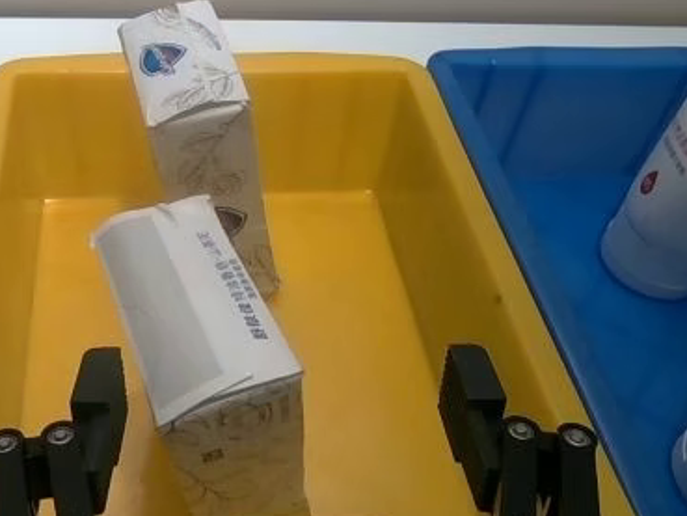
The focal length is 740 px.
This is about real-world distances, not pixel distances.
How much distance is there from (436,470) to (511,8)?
337mm

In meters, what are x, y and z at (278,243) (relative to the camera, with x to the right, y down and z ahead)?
(-0.030, -0.007, 0.338)

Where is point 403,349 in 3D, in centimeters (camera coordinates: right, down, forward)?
(2.4, 3.8, 30.7)

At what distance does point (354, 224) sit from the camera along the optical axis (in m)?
0.354

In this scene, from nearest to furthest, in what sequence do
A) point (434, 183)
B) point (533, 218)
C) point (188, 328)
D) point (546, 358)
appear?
point (188, 328), point (546, 358), point (434, 183), point (533, 218)

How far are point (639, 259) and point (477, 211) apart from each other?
0.114 metres

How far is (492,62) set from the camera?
0.339 metres

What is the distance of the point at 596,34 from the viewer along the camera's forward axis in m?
0.510

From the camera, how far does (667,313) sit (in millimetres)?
347

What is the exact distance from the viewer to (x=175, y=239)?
0.183m

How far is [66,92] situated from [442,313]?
179 millimetres

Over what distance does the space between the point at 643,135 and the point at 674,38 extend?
0.575ft

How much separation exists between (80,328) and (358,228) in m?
0.137

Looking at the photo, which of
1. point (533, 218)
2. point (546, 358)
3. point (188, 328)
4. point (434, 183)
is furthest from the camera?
point (533, 218)

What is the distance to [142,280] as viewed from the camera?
17.5 cm

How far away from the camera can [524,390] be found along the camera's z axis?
0.226m

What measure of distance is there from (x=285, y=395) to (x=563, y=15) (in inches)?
16.79

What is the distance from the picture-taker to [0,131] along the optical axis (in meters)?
0.270

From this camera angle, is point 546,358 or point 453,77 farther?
point 453,77

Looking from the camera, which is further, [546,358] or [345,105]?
[345,105]

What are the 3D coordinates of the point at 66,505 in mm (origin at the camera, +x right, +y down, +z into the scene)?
(-50, 45, 127)

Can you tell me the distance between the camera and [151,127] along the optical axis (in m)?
0.227

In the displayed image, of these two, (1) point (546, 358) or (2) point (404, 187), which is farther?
(2) point (404, 187)
